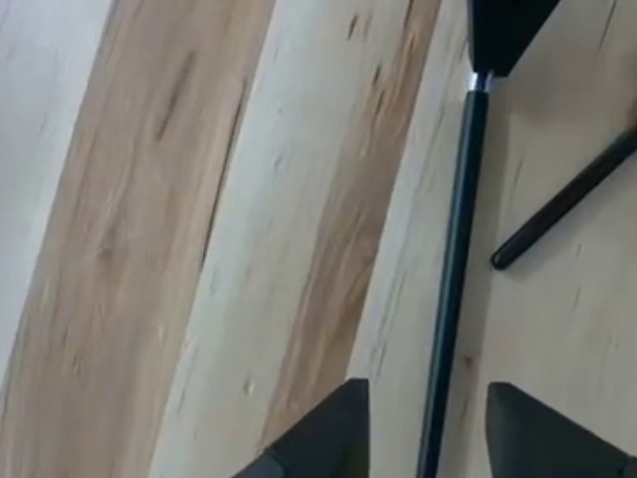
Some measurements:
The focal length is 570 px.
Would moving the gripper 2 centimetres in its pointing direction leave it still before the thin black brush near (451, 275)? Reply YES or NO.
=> YES
